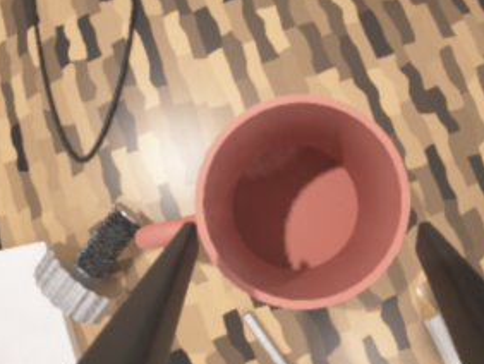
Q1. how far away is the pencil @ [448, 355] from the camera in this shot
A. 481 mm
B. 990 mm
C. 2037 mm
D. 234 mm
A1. D

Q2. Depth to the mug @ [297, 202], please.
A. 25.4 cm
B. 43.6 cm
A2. A

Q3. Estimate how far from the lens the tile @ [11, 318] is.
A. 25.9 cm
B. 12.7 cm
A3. A

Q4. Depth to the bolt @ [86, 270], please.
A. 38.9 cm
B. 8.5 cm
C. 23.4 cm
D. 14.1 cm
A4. C

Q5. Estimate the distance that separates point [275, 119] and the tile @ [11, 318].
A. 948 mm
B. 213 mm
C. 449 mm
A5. B

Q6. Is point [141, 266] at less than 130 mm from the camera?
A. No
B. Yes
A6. A

